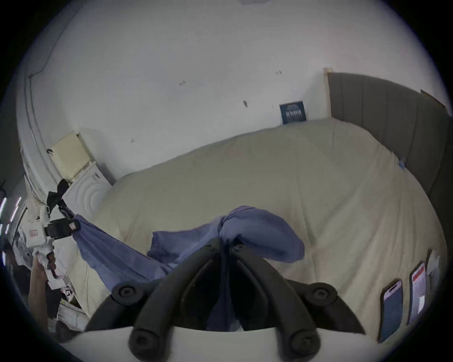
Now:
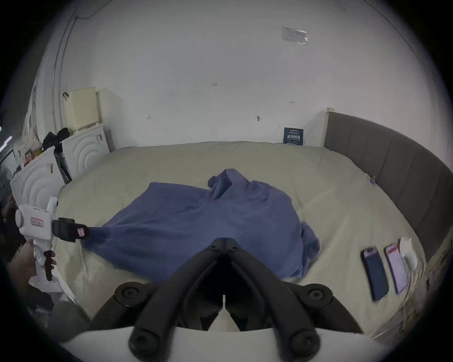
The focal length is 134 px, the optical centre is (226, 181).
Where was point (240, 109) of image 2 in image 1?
[221, 100]
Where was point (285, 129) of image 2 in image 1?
[281, 106]
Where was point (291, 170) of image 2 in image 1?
[297, 173]
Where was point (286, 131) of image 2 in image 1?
[283, 109]
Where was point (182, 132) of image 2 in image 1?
[169, 145]
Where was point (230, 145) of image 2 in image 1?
[222, 147]
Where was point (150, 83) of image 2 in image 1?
[120, 108]
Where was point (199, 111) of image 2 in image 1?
[178, 118]
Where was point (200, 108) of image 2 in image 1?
[178, 114]
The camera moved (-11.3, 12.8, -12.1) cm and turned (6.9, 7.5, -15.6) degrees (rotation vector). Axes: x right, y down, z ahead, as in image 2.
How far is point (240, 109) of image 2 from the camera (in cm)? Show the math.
In image 1: (221, 100)
Lens distortion: too large to triangulate
Depth by eye: about 94.9 cm
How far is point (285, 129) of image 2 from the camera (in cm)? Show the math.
In image 1: (281, 106)
Lens distortion: too large to triangulate
Depth by eye: about 98.5 cm
